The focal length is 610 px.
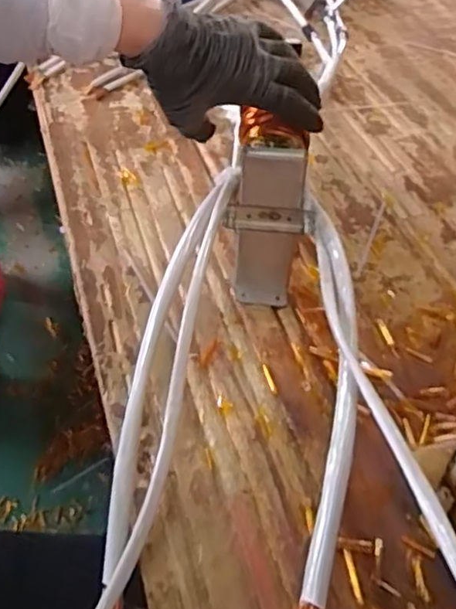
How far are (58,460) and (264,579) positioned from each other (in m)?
0.903

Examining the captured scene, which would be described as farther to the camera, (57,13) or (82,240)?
(82,240)

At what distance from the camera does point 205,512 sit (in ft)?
1.464

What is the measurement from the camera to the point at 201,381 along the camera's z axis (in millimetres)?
514

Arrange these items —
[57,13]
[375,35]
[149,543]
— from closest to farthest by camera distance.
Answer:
[57,13]
[149,543]
[375,35]

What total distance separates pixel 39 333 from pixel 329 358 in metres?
1.008

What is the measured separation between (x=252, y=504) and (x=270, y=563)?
0.037 m

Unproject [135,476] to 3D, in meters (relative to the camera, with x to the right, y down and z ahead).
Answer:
(-0.067, 0.118, 0.459)

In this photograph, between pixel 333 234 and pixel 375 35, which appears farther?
pixel 375 35

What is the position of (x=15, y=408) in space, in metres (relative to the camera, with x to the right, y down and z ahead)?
(-0.432, 0.208, 1.259)

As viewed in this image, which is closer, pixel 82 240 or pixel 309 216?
pixel 309 216

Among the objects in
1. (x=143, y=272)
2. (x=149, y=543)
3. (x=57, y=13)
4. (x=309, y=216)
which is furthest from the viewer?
(x=143, y=272)

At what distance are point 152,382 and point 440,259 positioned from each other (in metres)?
0.294

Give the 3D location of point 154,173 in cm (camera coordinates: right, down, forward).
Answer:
(-8.0, -14.5, 66.6)

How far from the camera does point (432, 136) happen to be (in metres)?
0.722

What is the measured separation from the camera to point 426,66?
0.821 metres

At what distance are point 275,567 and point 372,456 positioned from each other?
0.105 metres

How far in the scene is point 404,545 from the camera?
1.451 ft

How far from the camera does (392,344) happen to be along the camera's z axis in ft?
1.775

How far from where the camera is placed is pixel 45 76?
2.549 feet

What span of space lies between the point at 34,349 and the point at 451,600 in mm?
1090

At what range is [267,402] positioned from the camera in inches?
19.86

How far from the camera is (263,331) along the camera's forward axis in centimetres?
54.6
